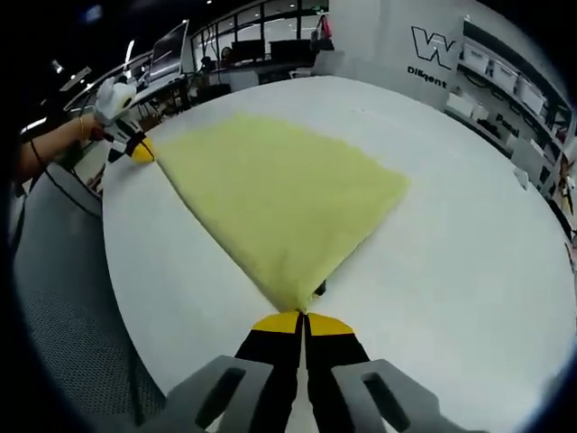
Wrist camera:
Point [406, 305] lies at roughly 4.8 in from the camera.
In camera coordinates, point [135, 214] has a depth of 9.1 in.
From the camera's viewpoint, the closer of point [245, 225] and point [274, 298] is point [274, 298].
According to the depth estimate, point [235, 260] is 6.3 in from the camera.
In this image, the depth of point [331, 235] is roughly 6.5 in.
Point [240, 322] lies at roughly 5.0 in from the camera.
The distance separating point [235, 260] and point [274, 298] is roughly 2.0 in.
